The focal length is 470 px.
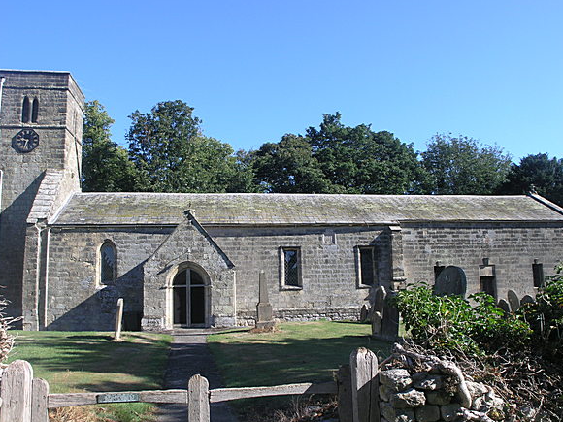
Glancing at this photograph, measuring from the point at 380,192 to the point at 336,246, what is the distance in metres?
23.6

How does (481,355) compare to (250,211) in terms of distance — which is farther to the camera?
(250,211)

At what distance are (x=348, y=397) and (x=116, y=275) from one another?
17.8 metres

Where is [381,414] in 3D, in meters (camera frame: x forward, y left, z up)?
(5.58, -1.21, -2.46)

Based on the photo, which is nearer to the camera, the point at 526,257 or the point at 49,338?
the point at 49,338

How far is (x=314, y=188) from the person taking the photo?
4301 cm

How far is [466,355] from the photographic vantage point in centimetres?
601

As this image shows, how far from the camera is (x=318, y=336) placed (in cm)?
1647

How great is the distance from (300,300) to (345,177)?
25242 millimetres

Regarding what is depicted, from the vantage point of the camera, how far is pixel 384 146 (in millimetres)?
50353

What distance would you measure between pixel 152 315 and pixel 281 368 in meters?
10.8

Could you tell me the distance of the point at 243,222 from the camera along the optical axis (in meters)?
22.6

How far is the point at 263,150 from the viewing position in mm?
48669

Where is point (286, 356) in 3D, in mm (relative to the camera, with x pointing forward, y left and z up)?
(12315, -143, -3860)

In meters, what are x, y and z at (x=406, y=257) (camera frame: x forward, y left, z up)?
(24.12, -6.49, -2.42)

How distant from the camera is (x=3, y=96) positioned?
25805 mm

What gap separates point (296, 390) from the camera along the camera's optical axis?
5.45 m

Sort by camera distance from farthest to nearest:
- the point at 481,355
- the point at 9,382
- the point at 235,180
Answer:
1. the point at 235,180
2. the point at 481,355
3. the point at 9,382

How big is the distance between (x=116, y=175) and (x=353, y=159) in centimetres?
2304

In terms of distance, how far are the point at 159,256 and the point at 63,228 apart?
490 centimetres

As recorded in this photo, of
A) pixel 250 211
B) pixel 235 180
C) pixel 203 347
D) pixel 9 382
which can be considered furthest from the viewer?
pixel 235 180

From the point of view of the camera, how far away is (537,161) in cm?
4209
